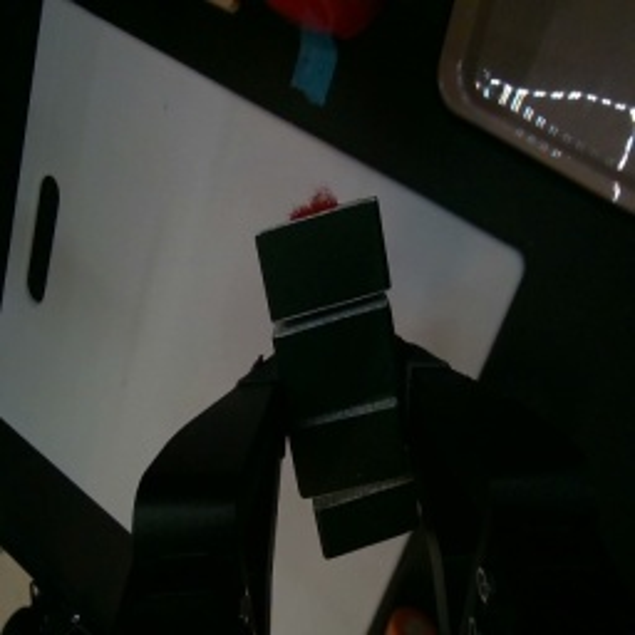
<question>camera-to-spot at column 504, row 73 minus camera-to-spot at pixel column 323, row 269 (cm)?</question>
<answer>roughly 9.8 cm</answer>
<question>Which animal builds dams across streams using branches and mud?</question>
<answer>Beavers build dams across streams using branches and mud.</answer>
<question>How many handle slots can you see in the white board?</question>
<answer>One slot</answer>
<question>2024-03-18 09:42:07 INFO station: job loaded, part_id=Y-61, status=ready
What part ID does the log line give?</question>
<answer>The log line gives the part ID Y-61.</answer>
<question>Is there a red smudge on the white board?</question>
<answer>Yes, there is a red smudge on the white board.</answer>
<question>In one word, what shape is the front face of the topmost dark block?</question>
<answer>Rectangular</answer>
